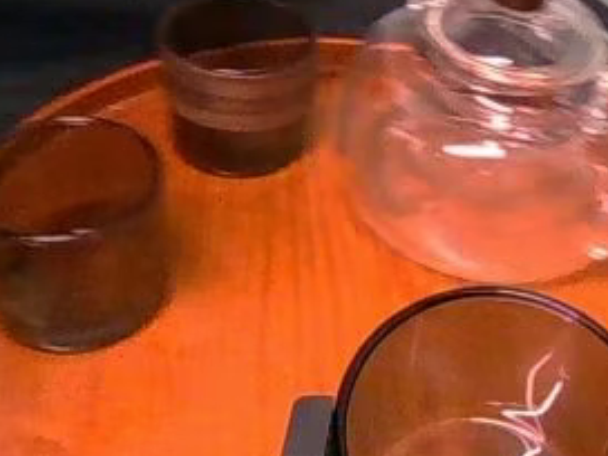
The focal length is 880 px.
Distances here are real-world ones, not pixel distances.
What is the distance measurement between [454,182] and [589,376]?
0.16m

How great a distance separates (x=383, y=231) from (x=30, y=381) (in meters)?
0.14

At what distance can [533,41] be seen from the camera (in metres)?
0.34

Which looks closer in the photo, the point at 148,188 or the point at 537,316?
the point at 537,316

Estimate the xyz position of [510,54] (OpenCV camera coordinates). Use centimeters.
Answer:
(8.0, -6.8, 33.4)

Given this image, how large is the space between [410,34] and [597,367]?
20.9 cm

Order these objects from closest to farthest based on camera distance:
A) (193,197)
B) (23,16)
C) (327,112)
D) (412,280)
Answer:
(412,280) → (193,197) → (327,112) → (23,16)

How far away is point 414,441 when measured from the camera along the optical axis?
0.692 ft

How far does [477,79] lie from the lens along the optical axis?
13.06 inches

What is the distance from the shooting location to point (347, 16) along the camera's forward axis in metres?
0.54

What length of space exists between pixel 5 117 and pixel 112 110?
4.9 cm

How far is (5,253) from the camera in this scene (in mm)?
308

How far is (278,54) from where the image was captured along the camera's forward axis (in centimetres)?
43.1

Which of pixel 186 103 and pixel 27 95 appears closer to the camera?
pixel 186 103

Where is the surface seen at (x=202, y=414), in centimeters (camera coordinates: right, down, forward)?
(-3.4, 6.5, 32.3)

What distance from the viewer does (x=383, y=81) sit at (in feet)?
1.18

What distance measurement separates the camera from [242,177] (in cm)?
41.8
